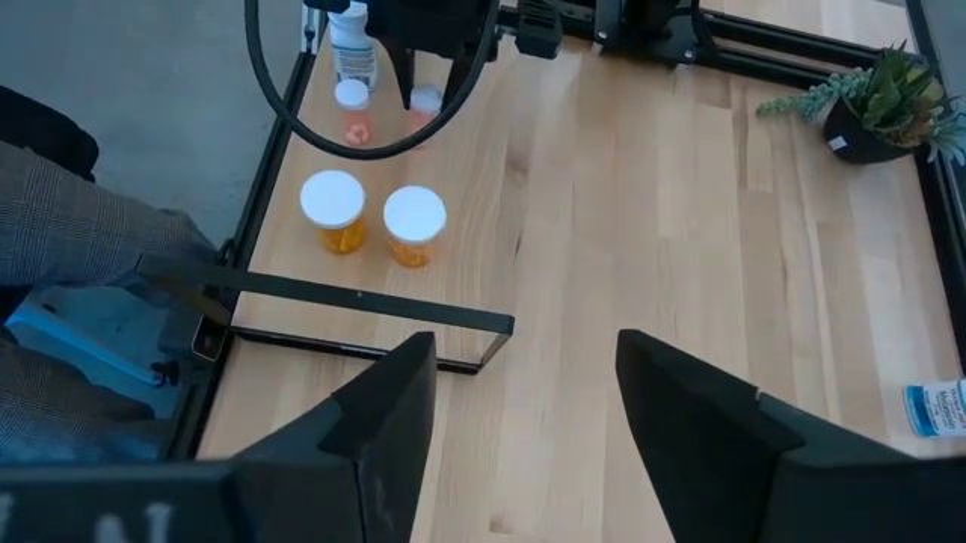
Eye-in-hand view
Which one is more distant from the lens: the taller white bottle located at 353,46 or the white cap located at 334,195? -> the taller white bottle
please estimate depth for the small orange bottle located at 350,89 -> 392 millimeters
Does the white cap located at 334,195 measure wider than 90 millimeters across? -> no
